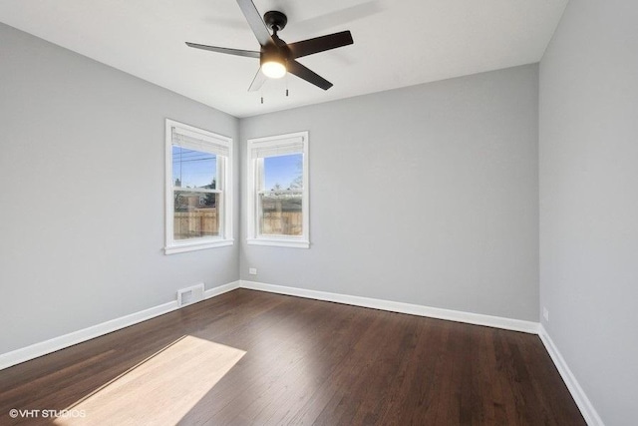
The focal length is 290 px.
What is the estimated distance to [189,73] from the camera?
3.13 metres

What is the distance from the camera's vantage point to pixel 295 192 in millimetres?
4312

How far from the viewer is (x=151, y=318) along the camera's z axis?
333 cm

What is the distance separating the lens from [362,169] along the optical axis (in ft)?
12.3

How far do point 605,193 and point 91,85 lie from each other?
415 cm

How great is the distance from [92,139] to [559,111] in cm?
418

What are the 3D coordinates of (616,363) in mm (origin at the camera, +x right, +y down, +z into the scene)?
(1468, 743, 1418)

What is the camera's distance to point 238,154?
4645 millimetres

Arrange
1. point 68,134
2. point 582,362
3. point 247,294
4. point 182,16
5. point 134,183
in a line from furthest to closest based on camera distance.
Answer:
point 247,294 > point 134,183 > point 68,134 > point 182,16 > point 582,362

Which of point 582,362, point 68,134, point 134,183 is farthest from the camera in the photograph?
point 134,183

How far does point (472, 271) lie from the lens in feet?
10.4

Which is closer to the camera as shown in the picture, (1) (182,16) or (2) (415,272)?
(1) (182,16)

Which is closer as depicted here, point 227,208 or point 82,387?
point 82,387

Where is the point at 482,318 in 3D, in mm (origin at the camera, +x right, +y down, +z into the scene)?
(1779, 1146, 3117)

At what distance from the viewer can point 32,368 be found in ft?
7.47

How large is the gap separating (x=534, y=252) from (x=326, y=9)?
9.69 feet

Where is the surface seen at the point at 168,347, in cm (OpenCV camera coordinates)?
(-138, 124, 265)

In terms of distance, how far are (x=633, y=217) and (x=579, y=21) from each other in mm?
1437

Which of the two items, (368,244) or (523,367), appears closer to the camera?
(523,367)

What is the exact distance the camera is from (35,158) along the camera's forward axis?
96.7 inches

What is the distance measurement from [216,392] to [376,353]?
133 cm

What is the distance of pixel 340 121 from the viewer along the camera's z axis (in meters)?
3.88

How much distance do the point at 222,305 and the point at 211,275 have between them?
0.58m
